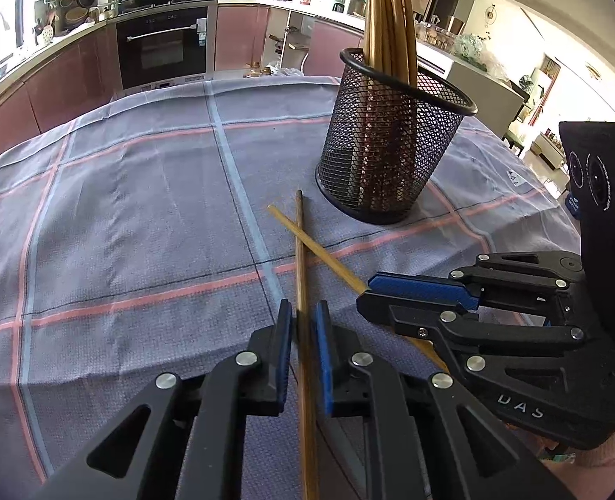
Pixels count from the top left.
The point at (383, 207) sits 16.6 cm from the camera.
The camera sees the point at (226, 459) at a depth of 4.1 cm.
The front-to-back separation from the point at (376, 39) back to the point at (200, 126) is 7.9 cm.
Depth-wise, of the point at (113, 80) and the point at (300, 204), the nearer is the point at (300, 204).
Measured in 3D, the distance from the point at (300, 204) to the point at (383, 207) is 5.5 cm.
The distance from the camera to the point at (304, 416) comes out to 9.8 cm.
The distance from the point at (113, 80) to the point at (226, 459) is 243.7 cm.
